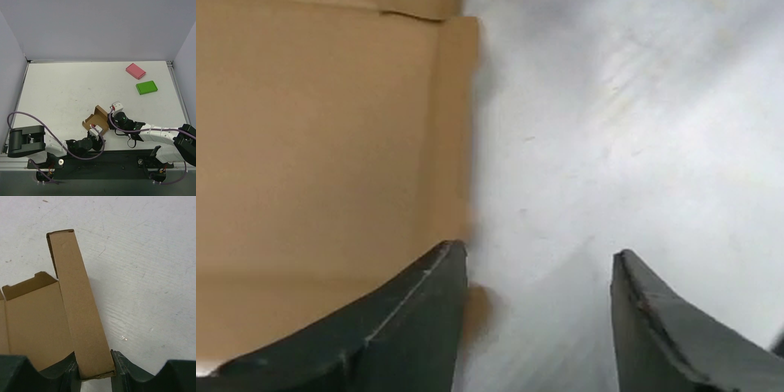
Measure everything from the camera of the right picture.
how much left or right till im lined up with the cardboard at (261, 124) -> 7.9 cm left.
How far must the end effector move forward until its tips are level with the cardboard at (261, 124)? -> It's 3.6 cm.
